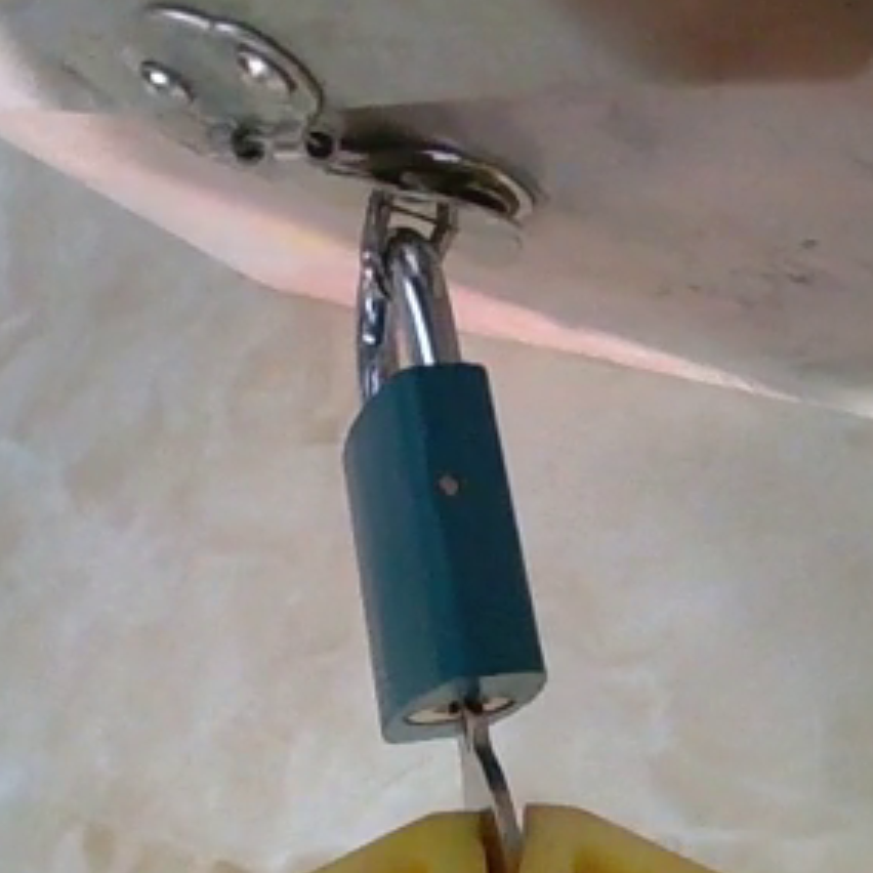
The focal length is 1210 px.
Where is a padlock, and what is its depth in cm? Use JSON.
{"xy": [444, 585], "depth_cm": 8.4}
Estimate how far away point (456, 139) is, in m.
0.091
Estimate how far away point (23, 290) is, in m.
0.302
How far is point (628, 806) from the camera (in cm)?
13.2
